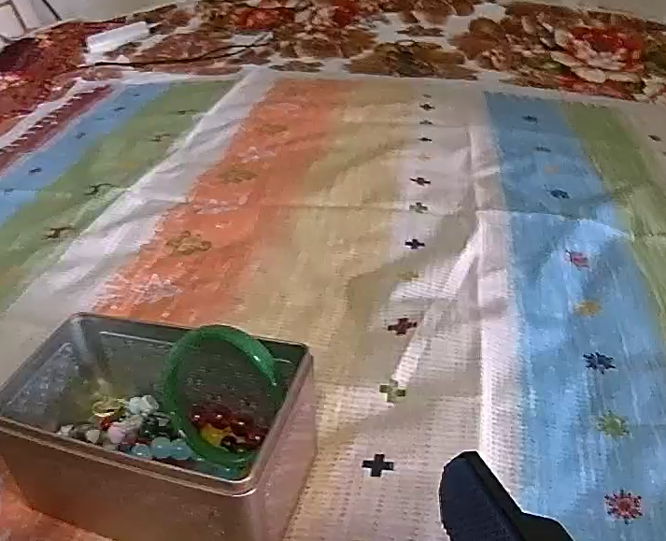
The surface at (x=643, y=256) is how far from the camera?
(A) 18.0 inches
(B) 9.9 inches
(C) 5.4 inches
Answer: (A)
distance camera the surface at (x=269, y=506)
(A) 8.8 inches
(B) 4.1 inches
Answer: (A)
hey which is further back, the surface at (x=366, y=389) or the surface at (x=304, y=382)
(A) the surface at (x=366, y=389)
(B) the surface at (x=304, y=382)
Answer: (A)
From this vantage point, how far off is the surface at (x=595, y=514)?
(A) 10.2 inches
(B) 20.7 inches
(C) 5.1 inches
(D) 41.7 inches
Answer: (A)
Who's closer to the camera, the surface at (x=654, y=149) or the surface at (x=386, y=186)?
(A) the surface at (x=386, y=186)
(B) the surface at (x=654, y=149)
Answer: (A)
